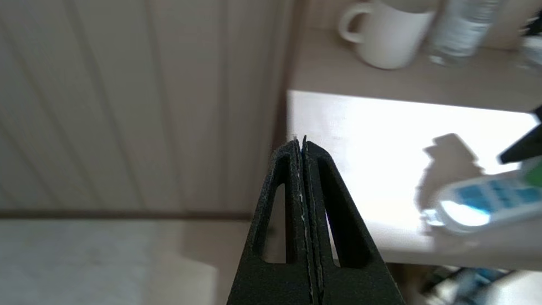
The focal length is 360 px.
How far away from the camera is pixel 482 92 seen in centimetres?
54.0

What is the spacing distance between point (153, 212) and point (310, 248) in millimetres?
1097

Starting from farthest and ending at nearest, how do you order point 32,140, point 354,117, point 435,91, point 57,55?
point 32,140, point 57,55, point 435,91, point 354,117

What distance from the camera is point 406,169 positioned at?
42.7 centimetres

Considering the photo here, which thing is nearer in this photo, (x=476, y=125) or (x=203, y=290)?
(x=476, y=125)

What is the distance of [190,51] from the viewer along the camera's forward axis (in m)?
0.663

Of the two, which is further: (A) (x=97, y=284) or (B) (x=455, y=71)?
(A) (x=97, y=284)

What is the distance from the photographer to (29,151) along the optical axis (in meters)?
0.866

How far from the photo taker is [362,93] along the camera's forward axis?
0.509 metres

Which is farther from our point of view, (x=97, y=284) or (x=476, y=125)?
(x=97, y=284)

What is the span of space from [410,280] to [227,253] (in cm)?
56.6

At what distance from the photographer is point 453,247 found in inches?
15.48

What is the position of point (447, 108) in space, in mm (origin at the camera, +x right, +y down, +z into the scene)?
(247, -61, 507)

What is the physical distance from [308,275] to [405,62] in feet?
1.741

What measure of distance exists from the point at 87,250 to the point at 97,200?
158mm

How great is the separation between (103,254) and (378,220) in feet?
3.067

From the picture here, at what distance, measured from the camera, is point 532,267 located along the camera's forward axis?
1.341 feet

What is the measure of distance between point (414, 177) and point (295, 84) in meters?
0.201

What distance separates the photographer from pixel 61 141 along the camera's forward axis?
0.840 metres

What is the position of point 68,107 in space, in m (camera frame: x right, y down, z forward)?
(-0.432, -0.095, 0.759)

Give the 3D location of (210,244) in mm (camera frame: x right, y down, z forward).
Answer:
(-190, 286, 1096)

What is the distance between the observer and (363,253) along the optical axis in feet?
0.279

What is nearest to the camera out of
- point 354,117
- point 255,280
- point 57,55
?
point 255,280
